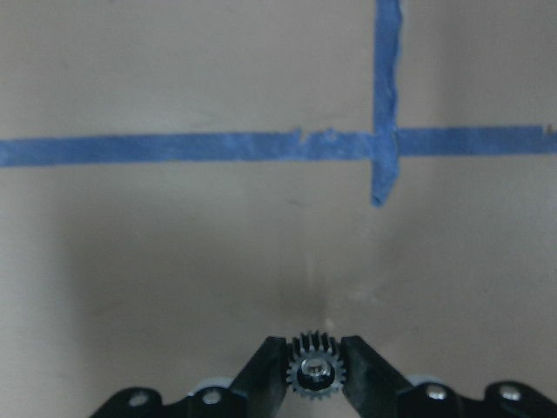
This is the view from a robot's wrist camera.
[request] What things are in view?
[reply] Blue tape, a small gear, black gripper fingers
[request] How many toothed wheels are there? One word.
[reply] One
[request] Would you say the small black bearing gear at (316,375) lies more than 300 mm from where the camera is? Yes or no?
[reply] no
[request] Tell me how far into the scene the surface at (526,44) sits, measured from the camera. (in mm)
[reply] roughly 150 mm
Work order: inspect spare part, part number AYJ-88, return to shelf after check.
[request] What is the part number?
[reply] The part number is AYJ-88.
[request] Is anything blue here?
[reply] Yes, something is blue.
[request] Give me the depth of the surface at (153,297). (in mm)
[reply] roughly 174 mm
